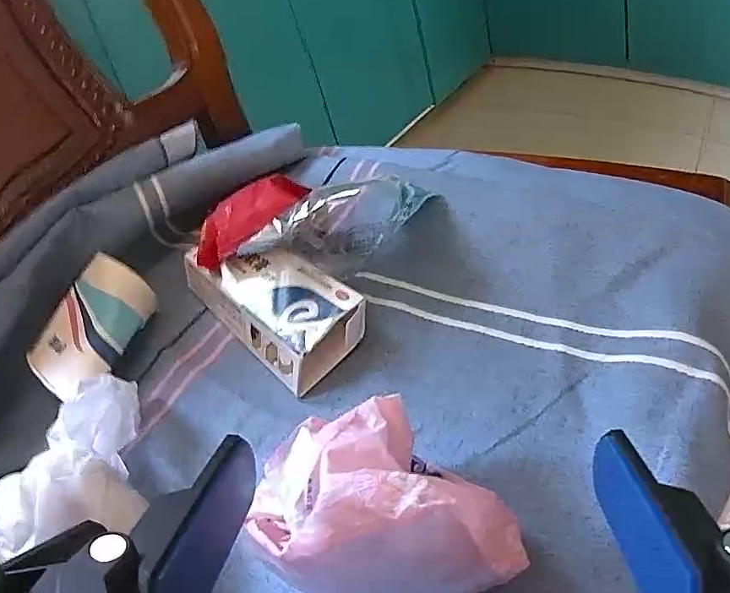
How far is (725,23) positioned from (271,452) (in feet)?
4.635

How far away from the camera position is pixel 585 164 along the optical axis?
0.982 feet

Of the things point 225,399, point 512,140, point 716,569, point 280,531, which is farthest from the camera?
point 512,140

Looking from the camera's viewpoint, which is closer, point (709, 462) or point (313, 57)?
point (709, 462)

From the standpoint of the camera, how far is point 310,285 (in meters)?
0.256

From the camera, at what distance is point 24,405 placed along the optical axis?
28.8 centimetres

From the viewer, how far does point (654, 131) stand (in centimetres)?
106.2

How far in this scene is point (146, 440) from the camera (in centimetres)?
24.1

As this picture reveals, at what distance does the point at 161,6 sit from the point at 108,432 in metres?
0.344

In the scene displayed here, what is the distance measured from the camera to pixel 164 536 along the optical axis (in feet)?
0.253

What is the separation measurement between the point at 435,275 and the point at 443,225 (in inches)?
1.44

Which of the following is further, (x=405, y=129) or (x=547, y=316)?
(x=405, y=129)

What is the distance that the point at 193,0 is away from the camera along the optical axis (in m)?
0.376

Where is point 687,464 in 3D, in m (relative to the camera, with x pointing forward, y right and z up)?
(0.145, 0.108, -0.057)

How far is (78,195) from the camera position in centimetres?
31.7

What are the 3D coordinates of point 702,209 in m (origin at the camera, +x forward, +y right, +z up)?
(0.230, 0.176, 0.047)

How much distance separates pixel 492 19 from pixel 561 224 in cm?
138.4
